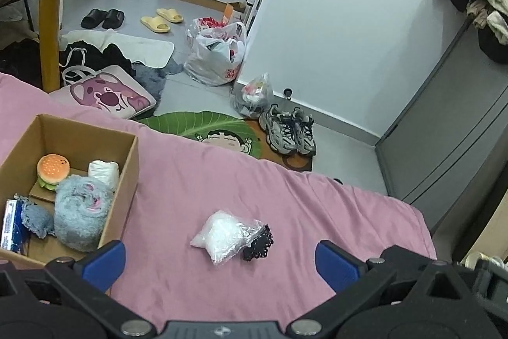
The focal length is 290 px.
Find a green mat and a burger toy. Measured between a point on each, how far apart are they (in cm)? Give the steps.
Green mat: at (208, 127), depth ≈ 118.6 cm
Burger toy: at (52, 170), depth ≈ 33.9 cm
Difference across the image ≈ 25.3 cm
Depth difference = 118.6 − 33.9 = 84.7 cm
Straight-line distance = √(difference across the image² + depth difference²) = √(25.3² + 84.7²) = 88.4 cm
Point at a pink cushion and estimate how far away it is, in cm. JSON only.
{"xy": [107, 96], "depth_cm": 99.2}
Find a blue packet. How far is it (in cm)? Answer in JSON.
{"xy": [11, 225], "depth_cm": 25.5}
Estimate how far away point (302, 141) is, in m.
1.201
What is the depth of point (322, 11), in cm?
105.2
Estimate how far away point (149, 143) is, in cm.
45.5
